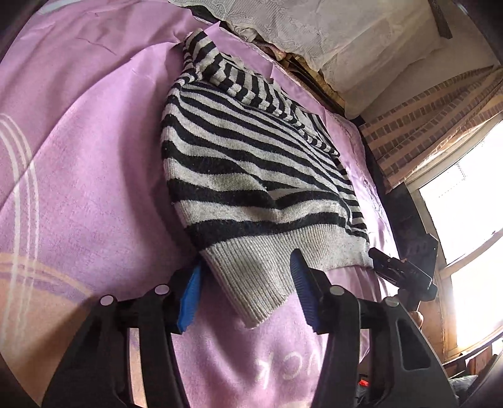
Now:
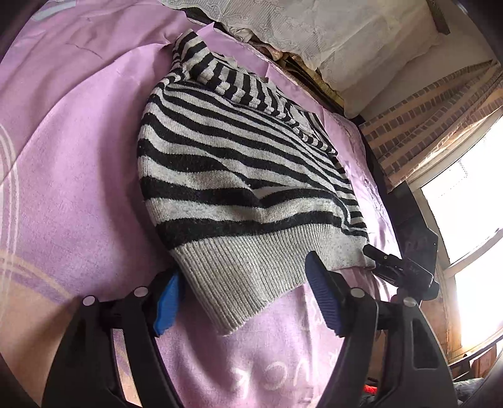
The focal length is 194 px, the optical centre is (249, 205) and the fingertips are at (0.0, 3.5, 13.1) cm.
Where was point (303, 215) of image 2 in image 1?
[313, 216]
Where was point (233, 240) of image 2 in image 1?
[253, 239]
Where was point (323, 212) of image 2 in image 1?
[330, 213]
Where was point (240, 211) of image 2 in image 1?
[258, 212]
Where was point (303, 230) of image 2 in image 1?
[312, 230]
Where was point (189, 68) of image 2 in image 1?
[202, 69]
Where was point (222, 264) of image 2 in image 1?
[247, 263]
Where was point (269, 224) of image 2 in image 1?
[284, 224]
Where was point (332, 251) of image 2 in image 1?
[337, 250]
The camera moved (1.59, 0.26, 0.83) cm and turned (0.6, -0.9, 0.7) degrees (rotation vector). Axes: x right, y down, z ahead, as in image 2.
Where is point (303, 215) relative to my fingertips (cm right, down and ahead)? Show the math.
In image 1: (313, 216)
Lens distortion: small
With the camera's turn undone = (313, 216) rotated by (-0.6, 0.9, -0.7) degrees = (317, 217)
Shift in x = 317 - 303 = 14 px
Pixels from centre = 317 - 249 = 68 px
Depth = (focal length * move right - pixels from centre * move ahead) / shift = (194 * 1.59 - 68 * 0.83) / 14 = (308.46 - 56.44) / 14 = 252.02 / 14 = 18.0 cm
Right of the camera ~ 5.2 cm
Down from the camera ~ 1.0 cm
Offset = (right, down, depth) - fingertips = (5.2, 1.0, 18.0) - (0.0, 3.5, 13.1) = (5.2, -2.5, 4.9) cm
Is that point where the fingertips would close? no
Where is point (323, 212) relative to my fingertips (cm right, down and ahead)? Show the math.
In image 1: (330, 213)
Lens distortion: too large to triangulate
Depth ~ 19.8 cm
Right of the camera ~ 7.9 cm
Down from the camera ~ 0.7 cm
Offset = (right, down, depth) - fingertips = (7.9, 0.7, 19.8) - (0.0, 3.5, 13.1) = (7.9, -2.8, 6.7) cm
Is that point where the fingertips would close? no
